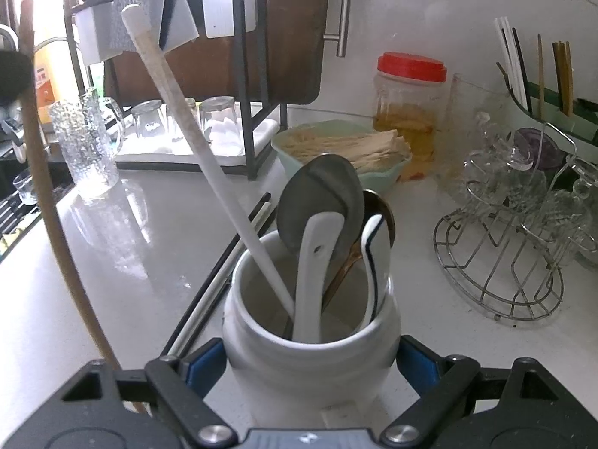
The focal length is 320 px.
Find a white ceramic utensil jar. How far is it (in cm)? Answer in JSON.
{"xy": [294, 385], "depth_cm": 10.2}
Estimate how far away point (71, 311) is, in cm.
25.5
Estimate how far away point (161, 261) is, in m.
0.304
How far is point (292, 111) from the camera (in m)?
0.501
